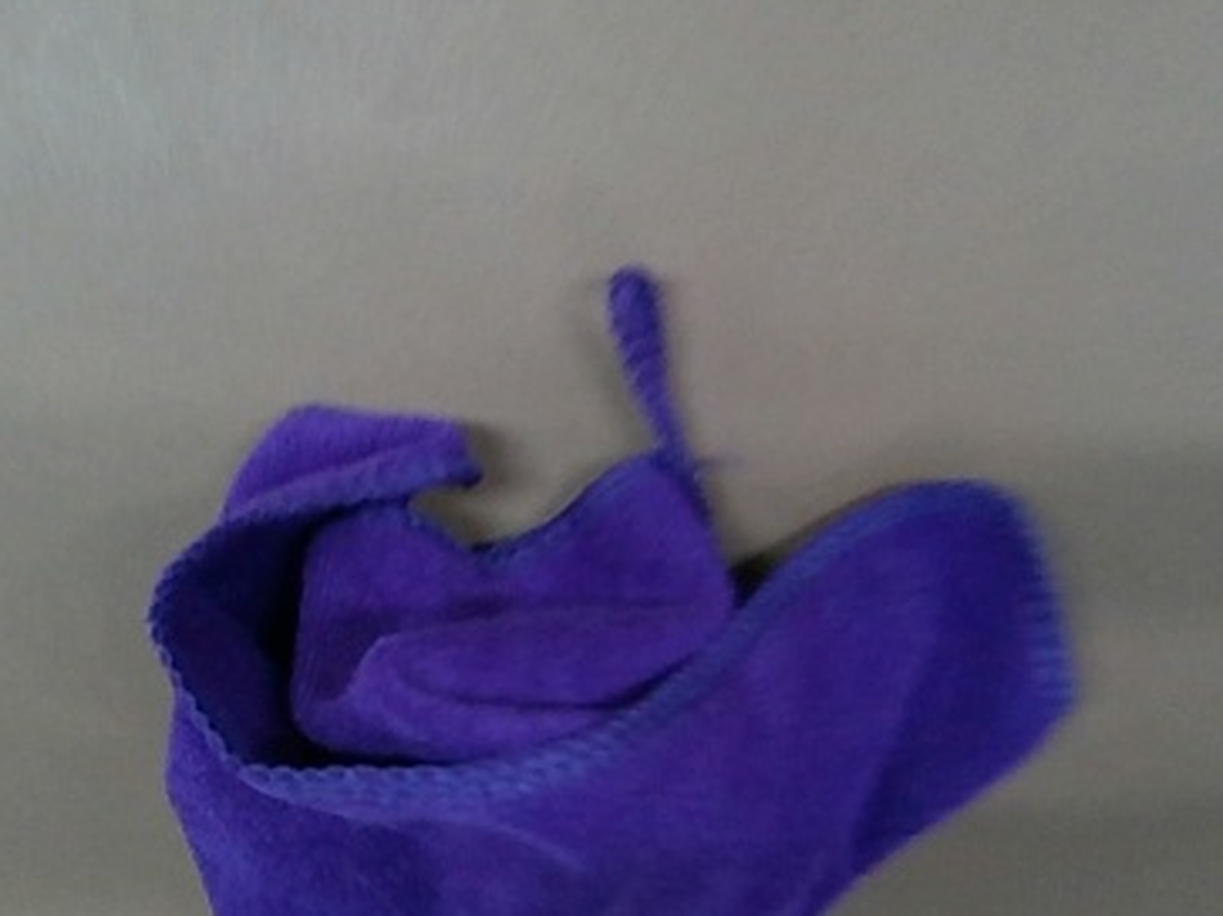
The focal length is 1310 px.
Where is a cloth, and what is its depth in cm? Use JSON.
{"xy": [517, 793], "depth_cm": 20.4}
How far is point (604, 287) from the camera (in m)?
0.25
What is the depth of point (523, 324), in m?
0.25
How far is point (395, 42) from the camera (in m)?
0.24
